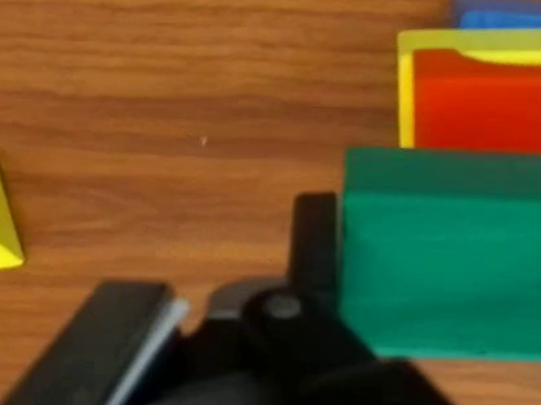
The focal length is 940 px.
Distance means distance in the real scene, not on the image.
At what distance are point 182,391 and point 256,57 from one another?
17.4cm

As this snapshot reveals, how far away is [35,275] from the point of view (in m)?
0.311

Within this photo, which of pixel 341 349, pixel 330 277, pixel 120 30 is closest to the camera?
pixel 341 349

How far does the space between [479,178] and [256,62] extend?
0.124 metres

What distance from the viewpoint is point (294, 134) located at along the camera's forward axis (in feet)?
0.928

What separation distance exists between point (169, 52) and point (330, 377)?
0.633ft

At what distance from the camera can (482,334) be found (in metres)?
0.165

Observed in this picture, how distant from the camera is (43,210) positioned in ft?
0.993

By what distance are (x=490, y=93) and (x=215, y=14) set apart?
4.46 inches

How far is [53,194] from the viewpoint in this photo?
0.300 m

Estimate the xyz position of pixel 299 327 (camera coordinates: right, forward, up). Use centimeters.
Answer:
(0.4, 11.7, -1.5)

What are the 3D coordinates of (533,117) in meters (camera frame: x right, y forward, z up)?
(0.053, 0.184, 0.017)

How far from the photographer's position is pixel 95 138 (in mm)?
292

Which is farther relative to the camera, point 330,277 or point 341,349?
point 330,277

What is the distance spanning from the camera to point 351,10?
26.8 centimetres

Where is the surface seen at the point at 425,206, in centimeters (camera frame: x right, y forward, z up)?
(2.7, 16.0, -0.1)

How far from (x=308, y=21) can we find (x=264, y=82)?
0.89 inches

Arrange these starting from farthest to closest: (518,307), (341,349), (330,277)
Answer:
(518,307) > (330,277) > (341,349)

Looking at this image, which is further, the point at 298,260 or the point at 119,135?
the point at 119,135

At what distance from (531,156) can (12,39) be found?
0.170m

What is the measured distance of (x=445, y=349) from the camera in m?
0.167

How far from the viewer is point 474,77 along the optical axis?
184 mm
